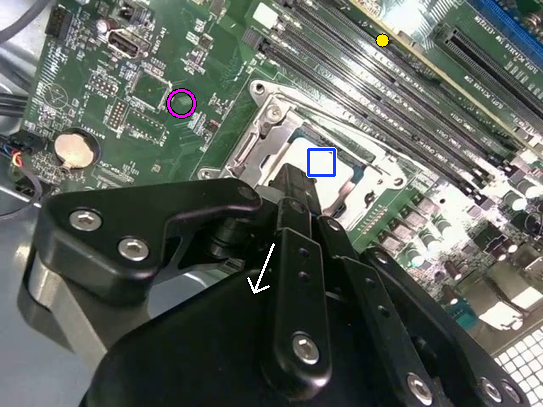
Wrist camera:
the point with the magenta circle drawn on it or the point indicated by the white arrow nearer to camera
point indicated by the white arrow

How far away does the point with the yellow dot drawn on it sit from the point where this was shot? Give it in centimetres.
15.6

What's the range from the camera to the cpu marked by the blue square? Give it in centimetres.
17.9

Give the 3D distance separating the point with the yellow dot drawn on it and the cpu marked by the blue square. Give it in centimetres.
6.4

